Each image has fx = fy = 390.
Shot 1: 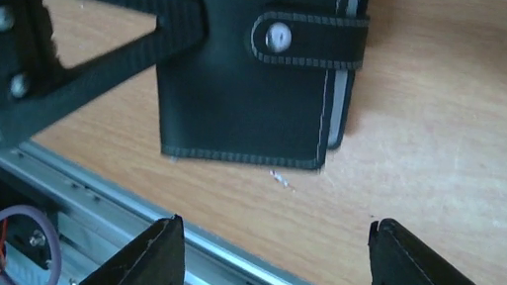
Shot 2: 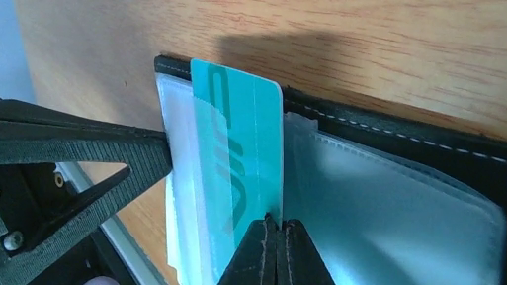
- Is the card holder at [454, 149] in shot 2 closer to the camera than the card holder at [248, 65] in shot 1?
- Yes
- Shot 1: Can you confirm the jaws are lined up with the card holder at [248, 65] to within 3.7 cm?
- Yes
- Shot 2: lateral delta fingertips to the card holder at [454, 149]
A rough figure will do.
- 3 cm to the right
